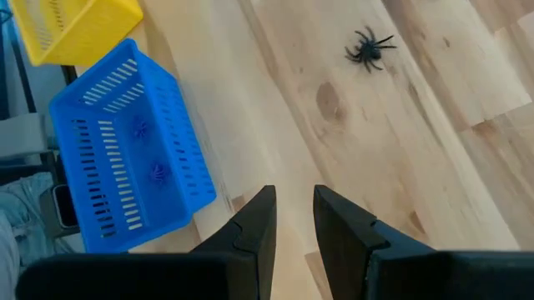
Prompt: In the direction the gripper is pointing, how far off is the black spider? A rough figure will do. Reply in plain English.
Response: Moving straight along its axis, the tool tip reaches the level of the black spider after 12 centimeters.

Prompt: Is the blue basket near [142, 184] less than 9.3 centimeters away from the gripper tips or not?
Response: Nope

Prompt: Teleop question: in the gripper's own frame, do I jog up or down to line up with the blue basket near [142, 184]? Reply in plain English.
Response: For pointing at the blue basket near [142, 184], the required vertical shift in the gripper's frame is down.

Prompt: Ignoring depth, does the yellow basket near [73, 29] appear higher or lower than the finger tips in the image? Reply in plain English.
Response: In the image, the yellow basket near [73, 29] appears higher than the finger tips.

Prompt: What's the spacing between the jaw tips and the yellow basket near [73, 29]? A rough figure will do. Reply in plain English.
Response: From the fingertips, the distance to the yellow basket near [73, 29] comes to 27 centimeters.

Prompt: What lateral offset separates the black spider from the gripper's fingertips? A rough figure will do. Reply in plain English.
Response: Centering the tool tip on the black spider calls for a sideways translation of 6 centimeters to the right.

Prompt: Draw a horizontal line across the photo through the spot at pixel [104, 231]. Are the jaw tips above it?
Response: Yep.

